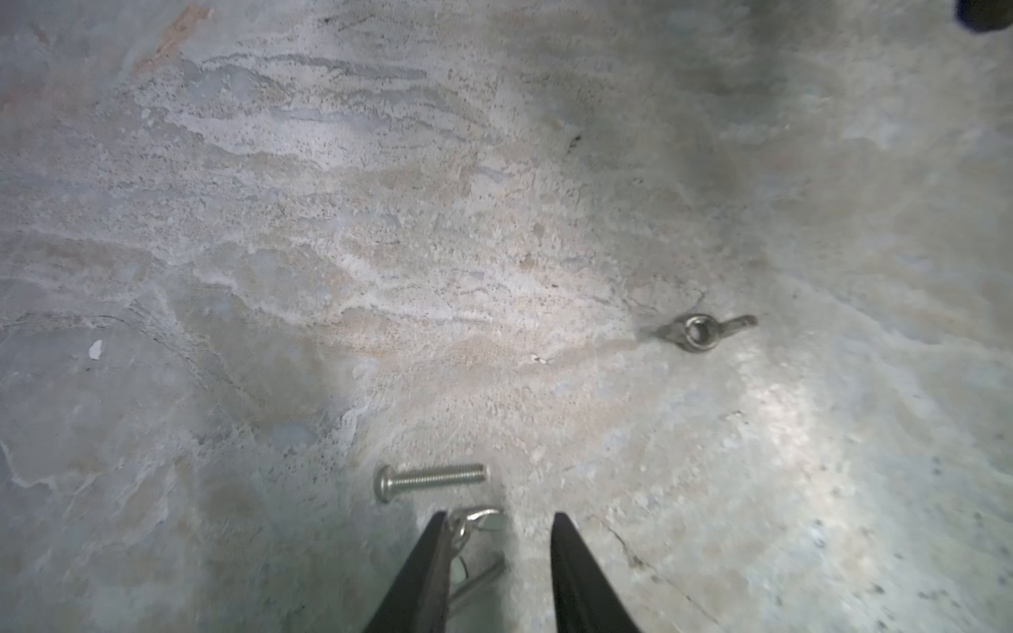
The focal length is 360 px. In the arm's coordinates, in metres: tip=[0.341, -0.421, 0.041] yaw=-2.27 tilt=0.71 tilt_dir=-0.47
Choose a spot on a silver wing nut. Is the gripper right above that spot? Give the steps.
Silver wing nut: at (481, 515)
Going straight down, the gripper lands at: (519, 493)
Offset right in the picture ≈ -0.013 m
Offset up in the picture ≈ -0.007 m
Picture right, in the arm's axes = (cos(yaw), sin(yaw)) = (cos(-2.27), sin(-2.27)) = (-0.644, -0.765)
Picture up, in the arm's axes = (-sin(yaw), cos(yaw)) = (0.765, -0.644)
Move = offset right · picture right + offset up · picture up = -0.013 · (-0.644, -0.765) + (-0.007) · (0.765, -0.644) = (0.003, 0.014) m
New position = tip + move = (0.341, -0.421) + (0.003, 0.014) = (0.344, -0.407) m
Length of the move = √(0.003² + 0.014²) = 0.014 m
Lined up (within 0.02 m)? 0.014 < 0.02, so yes
